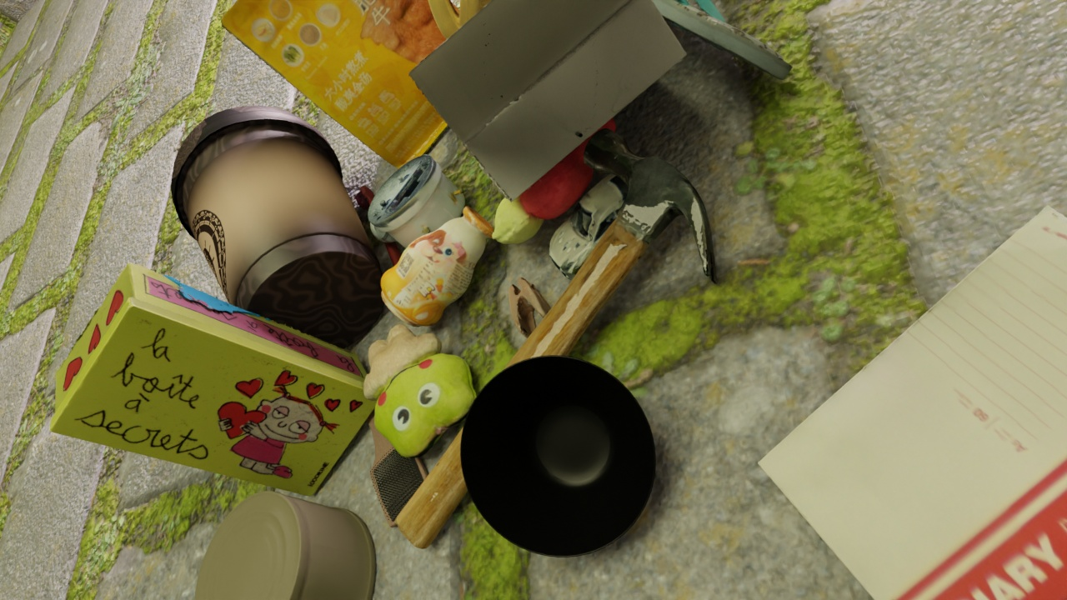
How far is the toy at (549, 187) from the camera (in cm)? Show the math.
Opposite edges: (492, 238), (591, 167)
Physical size ≈ 9.8 cm
Size in the image = √((591 - 492)² + (238 - 167)²) = 122 px
Focal length ≈ 760 px
Distance = focal length × physical size / size in the image = 760 × 9.8 / 122 = 61.0 cm
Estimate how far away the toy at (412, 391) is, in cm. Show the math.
Opposite edges: (375, 341), (449, 427)
Physical size ≈ 9.3 cm
Size in the image = √((449 - 375)² + (427 - 341)²) = 113 px
Distance = focal length × physical size / size in the image = 760 × 9.3 / 113 = 62.5 cm
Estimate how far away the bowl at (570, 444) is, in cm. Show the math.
Opposite edges: (557, 356), (557, 556)
Physical size ≈ 13.0 cm
Size in the image = 556 - 356 = 200 px
Distance = focal length × physical size / size in the image = 760 × 13.0 / 200 = 49.4 cm
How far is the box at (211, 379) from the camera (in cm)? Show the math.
Opposite edges: (77, 342), (349, 445)
Physical size ≈ 23.7 cm
Size in the image = √((349 - 77)² + (445 - 342)²) = 291 px
Distance = focal length × physical size / size in the image = 760 × 23.7 / 291 = 61.9 cm
